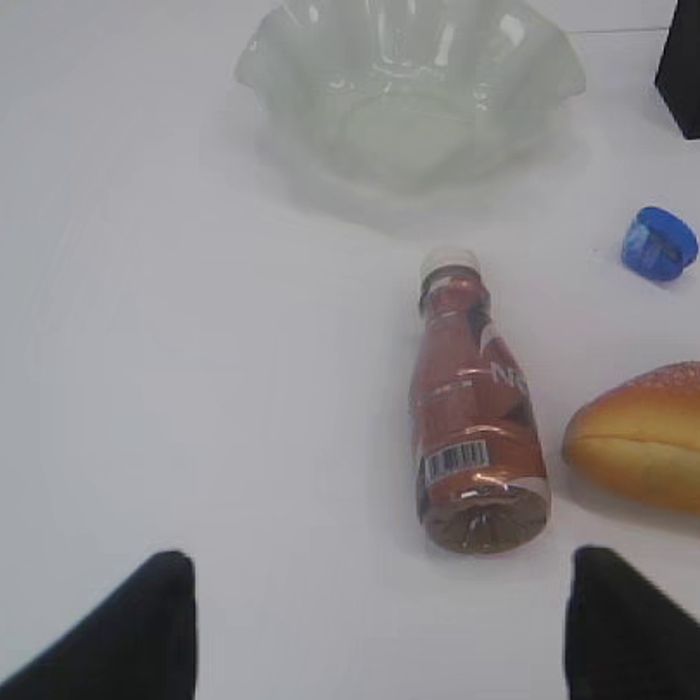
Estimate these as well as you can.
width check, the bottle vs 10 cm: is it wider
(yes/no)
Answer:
No.
